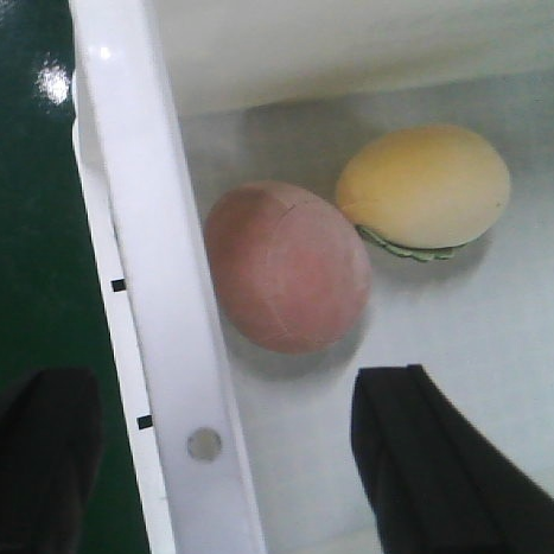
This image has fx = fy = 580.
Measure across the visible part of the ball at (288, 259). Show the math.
Physical size ≈ 8.6 cm
Endpoints: (273, 182), (307, 352)
Apparent size = sqrt((307 - 273)^2 + (352 - 182)^2) = 173 px
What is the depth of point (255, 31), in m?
0.22
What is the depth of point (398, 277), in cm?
35.0
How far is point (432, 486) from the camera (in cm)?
7.7
